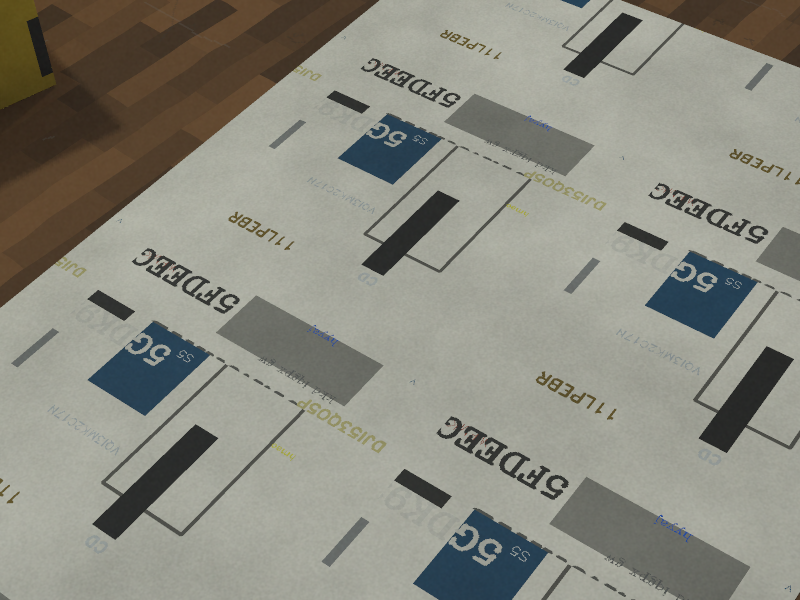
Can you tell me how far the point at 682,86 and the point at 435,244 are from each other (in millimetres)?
100

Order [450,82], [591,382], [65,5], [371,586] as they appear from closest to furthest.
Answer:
[371,586] < [591,382] < [450,82] < [65,5]

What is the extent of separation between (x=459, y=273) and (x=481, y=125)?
0.202ft

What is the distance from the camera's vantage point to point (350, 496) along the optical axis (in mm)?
331

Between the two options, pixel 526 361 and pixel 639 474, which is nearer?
pixel 639 474

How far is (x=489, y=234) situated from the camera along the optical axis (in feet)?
1.274

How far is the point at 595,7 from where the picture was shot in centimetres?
45.8

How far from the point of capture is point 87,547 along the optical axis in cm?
32.3

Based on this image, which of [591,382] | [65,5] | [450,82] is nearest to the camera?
[591,382]

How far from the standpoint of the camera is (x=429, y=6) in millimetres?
461

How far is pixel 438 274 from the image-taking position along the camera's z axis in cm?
37.9

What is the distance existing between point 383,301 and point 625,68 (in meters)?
0.121

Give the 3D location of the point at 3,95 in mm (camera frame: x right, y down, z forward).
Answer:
(-121, -62, 430)

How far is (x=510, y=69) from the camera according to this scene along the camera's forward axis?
438 mm

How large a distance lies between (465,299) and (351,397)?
1.72 inches

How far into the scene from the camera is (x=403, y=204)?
15.66 inches

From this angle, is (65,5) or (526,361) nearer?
(526,361)

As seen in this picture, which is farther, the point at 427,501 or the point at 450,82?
the point at 450,82

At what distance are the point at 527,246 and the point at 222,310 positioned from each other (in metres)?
0.084

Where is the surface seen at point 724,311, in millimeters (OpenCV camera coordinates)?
(84, 3, 366)

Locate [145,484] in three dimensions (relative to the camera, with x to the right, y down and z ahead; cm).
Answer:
(-6.0, 4.4, 33.5)

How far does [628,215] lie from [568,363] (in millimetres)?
57

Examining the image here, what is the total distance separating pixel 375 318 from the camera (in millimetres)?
369
